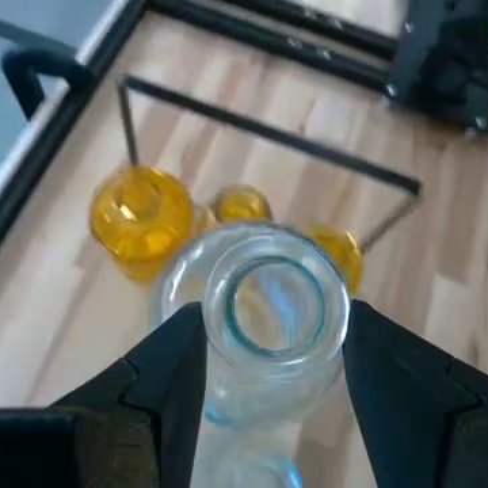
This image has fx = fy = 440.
1. Tell me the along-axis distance from the gripper's tips to the yellow vase at (143, 210). Tell me briefly.
That'd be 18.4 cm.
2. Hey, is the hand aimed at the yellow vase at (143, 210) to within about 3.6 cm? Write 1 for yes and 0 for no.
0
